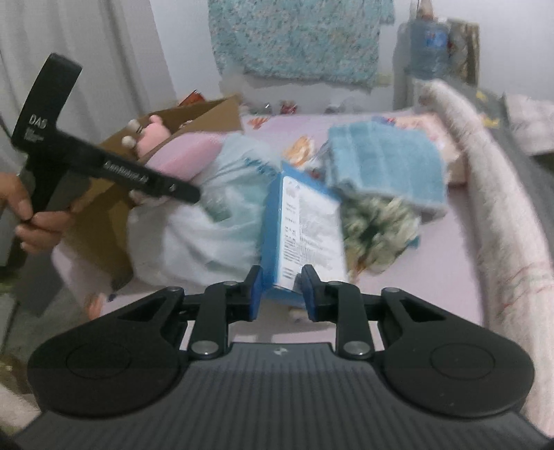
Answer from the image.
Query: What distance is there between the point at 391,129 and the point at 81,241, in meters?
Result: 0.446
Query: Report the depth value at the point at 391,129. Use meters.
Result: 0.322
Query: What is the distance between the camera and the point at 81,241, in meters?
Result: 0.273
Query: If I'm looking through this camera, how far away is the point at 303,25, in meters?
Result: 1.451
